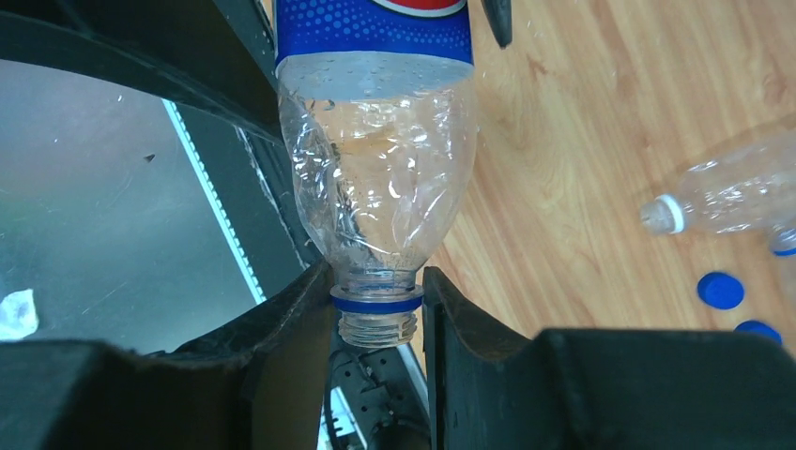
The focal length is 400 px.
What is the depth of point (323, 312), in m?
0.122
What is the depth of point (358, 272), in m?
0.122
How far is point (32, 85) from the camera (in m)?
0.431
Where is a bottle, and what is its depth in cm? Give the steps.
Pixel: (374, 55)
Edge pixels: (293, 176), (471, 166)
Size in pixels = sqrt((471 - 293)^2 + (176 - 166)^2) = 178 px
Real size: about 5.3 cm
Distance from the camera = focal length * real size / size in pixels = 400 * 5.3 / 178 = 11.9 cm
